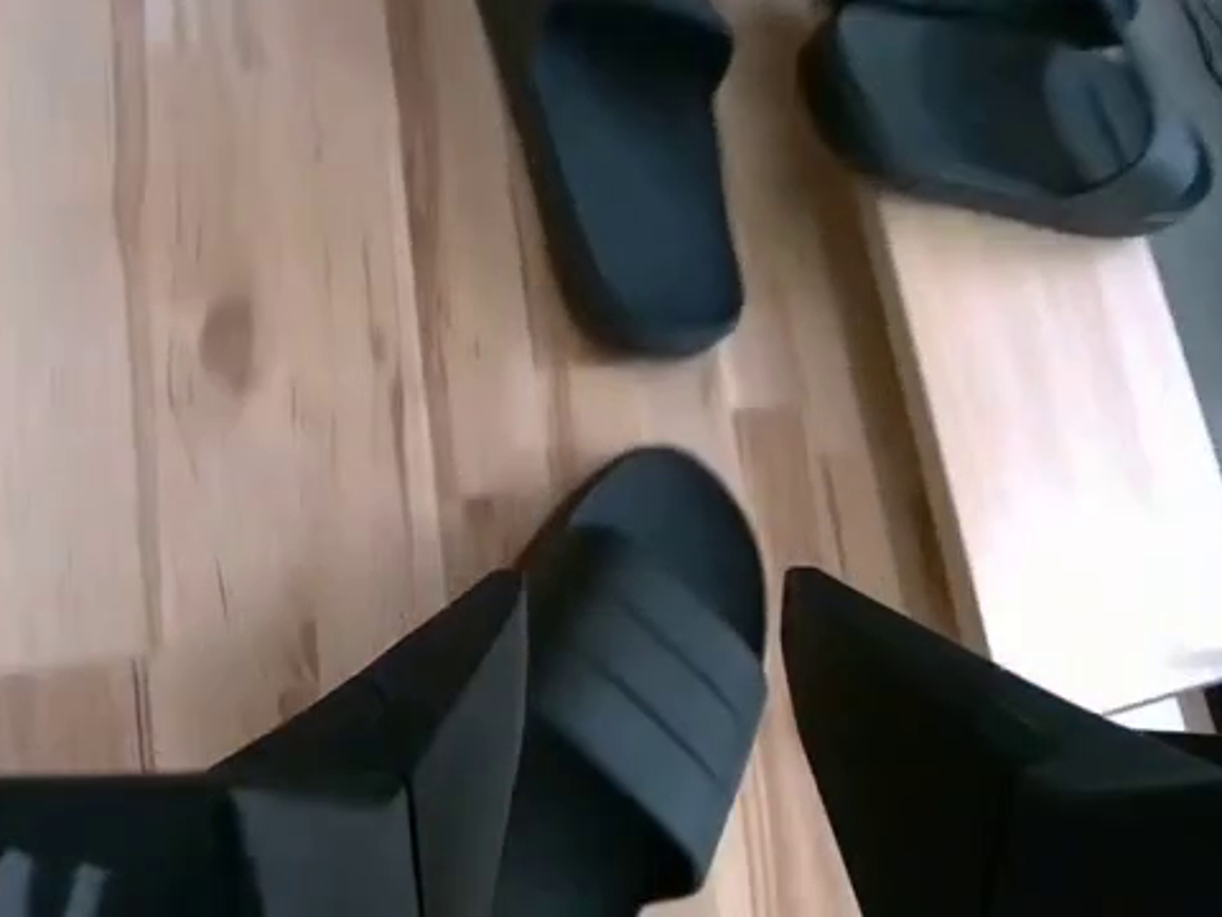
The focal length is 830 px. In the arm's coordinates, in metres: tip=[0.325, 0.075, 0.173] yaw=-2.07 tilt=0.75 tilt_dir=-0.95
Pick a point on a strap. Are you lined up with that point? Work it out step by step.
Strap: pixel (650, 676)
Where the gripper would land if it went straight down: (407, 670)
Error right in the picture ≈ 0.060 m
Error up in the picture ≈ -0.003 m
Picture right, in the arm's axes = (cos(yaw), sin(yaw)) = (cos(-2.07), sin(-2.07)) = (-0.479, -0.878)
Picture up, in the arm's axes = (-sin(yaw), cos(yaw)) = (0.878, -0.479)
Move = error right * picture right + error up * picture up = 0.060 * (-0.479, -0.878) + (-0.003) * (0.878, -0.479) = (-0.031, -0.051) m
Goal = tip + move = (0.325, 0.075) + (-0.031, -0.051) = (0.294, 0.024) m
Distance to move = sqrt((-0.031)^2 + (-0.051)^2) = 0.060 m
Lined up (within 0.02 m)? 0.060 >= 0.02, so no
